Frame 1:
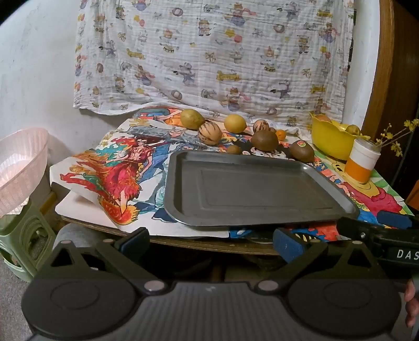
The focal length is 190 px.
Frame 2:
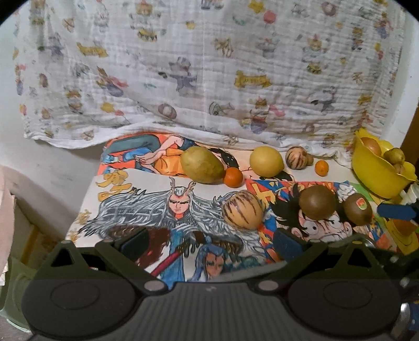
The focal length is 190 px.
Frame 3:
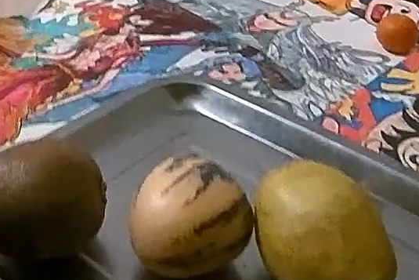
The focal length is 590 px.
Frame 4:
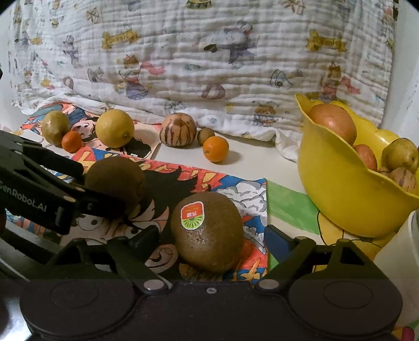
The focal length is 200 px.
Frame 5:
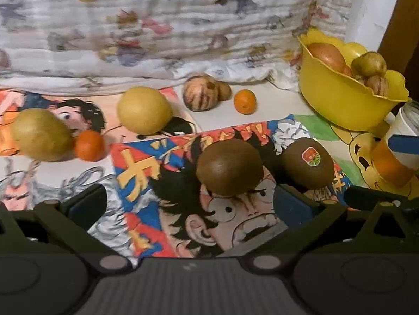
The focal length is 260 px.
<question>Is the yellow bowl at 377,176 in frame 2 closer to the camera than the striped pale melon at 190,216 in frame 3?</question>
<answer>no</answer>
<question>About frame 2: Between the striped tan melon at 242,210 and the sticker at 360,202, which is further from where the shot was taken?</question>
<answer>sticker</answer>
